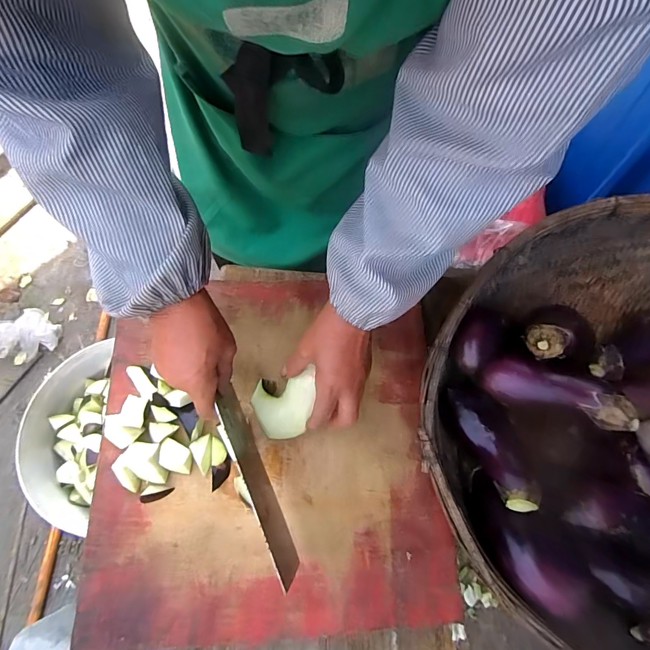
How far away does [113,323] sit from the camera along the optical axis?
3.624 ft

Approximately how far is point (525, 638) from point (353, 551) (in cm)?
24.4

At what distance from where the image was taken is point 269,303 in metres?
0.512

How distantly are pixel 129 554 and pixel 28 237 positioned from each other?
1.206 meters

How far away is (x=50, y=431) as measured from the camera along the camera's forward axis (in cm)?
65.7

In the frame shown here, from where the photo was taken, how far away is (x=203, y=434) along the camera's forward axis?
0.445m

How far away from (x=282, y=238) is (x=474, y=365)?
0.349 metres

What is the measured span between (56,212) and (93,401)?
48.0 centimetres

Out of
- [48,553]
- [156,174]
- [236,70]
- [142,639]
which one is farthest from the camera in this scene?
[48,553]

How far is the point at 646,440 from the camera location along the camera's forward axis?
17.08 inches

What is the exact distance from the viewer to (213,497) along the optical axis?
0.423m

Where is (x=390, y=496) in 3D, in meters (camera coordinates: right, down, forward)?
(0.075, 0.198, 0.441)

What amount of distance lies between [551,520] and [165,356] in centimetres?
42.6

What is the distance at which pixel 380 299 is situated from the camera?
35.8 centimetres

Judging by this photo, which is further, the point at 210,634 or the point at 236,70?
the point at 210,634

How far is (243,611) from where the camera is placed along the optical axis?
390 mm

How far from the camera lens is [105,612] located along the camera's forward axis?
0.374 metres

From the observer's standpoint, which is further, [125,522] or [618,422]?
[125,522]

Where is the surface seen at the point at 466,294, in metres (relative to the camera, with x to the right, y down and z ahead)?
(0.150, -0.032, 0.409)

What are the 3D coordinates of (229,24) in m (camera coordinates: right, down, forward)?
(-0.056, -0.176, 0.227)

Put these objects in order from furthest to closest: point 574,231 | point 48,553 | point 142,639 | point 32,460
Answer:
point 48,553 > point 32,460 > point 574,231 > point 142,639

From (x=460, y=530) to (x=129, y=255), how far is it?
15.27 inches
